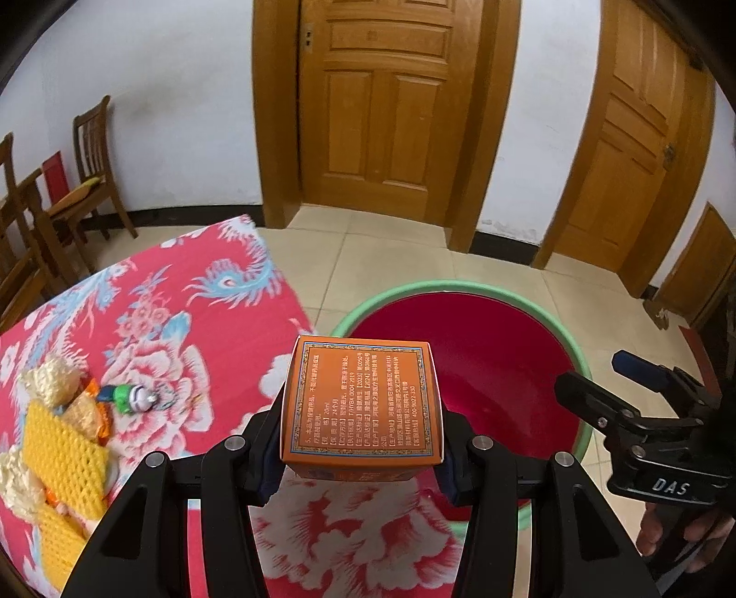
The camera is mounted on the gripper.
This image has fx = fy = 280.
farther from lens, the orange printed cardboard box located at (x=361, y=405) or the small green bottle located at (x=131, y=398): the small green bottle
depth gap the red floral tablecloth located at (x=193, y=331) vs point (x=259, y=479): 140 mm
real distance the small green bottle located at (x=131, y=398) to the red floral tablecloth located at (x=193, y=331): 79 mm
